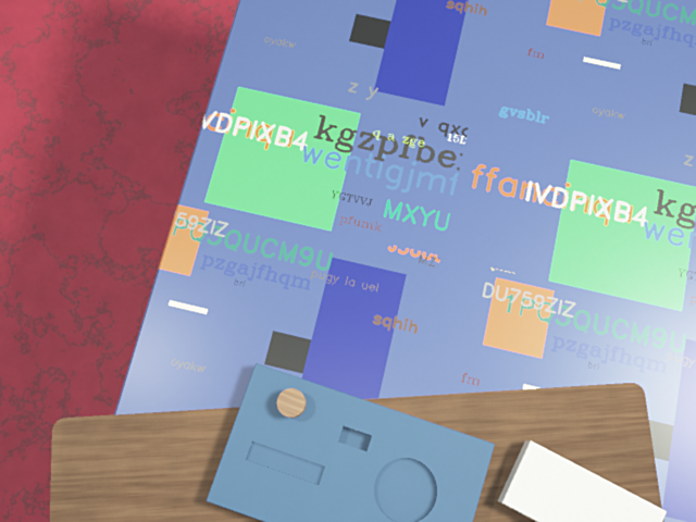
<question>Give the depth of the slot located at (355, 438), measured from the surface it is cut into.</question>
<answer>1cm</answer>
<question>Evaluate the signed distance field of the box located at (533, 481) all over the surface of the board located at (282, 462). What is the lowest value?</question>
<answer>2cm</answer>
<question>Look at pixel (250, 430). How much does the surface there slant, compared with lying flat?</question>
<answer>0 degrees</answer>
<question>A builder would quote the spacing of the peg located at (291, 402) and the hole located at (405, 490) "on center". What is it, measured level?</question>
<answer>11cm</answer>
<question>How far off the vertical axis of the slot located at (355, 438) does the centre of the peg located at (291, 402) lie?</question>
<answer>6cm</answer>
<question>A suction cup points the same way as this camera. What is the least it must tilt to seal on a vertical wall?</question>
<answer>76 degrees</answer>
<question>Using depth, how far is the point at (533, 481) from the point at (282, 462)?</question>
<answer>20cm</answer>
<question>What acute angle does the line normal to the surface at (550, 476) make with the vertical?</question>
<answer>0 degrees</answer>
